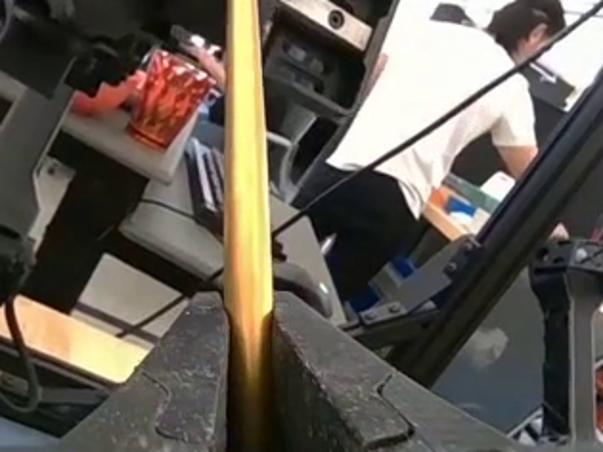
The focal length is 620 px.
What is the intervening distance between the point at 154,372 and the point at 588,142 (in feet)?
1.55

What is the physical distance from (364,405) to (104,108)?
811 mm

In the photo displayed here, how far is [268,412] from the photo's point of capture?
91mm

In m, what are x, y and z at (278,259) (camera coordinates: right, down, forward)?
(-0.037, 0.048, 0.895)

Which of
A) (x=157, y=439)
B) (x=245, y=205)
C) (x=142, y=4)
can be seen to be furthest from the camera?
(x=142, y=4)

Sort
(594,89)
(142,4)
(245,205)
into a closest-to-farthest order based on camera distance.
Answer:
1. (245,205)
2. (142,4)
3. (594,89)

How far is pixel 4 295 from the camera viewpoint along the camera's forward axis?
42.3cm

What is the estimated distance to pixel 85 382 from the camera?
0.51m

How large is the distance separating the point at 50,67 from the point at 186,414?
0.25 metres

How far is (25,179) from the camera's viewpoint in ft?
1.39

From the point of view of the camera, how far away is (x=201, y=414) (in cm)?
6.4

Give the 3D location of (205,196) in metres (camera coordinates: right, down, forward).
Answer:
(-0.145, -0.044, 0.917)

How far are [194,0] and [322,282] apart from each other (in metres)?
0.75

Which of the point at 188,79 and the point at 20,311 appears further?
the point at 188,79

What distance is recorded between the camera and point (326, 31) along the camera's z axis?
0.21 metres

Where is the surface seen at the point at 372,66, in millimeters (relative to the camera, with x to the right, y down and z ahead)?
(23, -54, 218)

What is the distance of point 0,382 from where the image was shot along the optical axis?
44.5 centimetres

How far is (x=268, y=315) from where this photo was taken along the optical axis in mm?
95

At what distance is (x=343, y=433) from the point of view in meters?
0.07

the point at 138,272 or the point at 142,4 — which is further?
the point at 138,272

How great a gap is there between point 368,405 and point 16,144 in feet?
1.40

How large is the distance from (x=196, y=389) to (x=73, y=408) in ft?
1.48

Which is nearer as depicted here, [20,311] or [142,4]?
[142,4]
